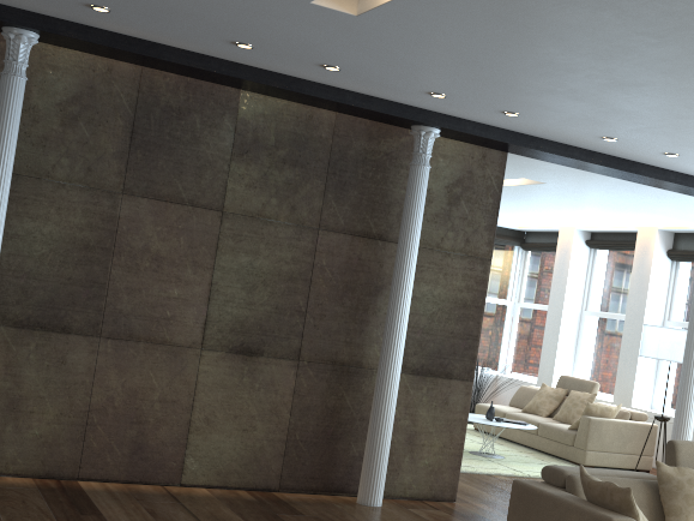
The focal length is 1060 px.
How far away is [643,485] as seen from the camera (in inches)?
250

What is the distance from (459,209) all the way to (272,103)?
5.73 feet

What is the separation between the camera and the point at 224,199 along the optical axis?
780 centimetres

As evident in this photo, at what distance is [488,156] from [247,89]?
210 centimetres

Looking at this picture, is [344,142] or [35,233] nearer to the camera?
[35,233]

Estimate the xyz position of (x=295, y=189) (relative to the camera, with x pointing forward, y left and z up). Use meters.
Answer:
(8.00, 0.38, 0.53)

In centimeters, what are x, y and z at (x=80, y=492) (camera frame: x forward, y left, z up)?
(709, 174, -153)

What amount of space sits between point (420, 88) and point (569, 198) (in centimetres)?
508

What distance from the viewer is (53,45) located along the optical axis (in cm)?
727

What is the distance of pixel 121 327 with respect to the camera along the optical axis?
7.54 metres

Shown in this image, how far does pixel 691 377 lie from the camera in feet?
30.1

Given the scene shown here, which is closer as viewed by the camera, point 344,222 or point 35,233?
point 35,233

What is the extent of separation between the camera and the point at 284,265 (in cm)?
798

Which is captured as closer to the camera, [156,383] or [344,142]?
[156,383]

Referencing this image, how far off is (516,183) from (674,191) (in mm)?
2427

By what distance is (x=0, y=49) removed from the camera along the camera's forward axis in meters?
7.19

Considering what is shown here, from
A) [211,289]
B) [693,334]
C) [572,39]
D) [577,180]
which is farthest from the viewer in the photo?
[577,180]

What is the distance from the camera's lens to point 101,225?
24.5 ft

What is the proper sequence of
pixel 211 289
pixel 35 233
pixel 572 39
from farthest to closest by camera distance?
pixel 211 289 → pixel 35 233 → pixel 572 39

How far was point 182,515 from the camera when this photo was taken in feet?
22.4

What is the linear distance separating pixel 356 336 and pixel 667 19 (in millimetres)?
4076

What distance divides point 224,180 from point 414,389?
2.23 m

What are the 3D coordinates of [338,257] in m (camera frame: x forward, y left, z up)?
(8.15, 0.06, 0.02)
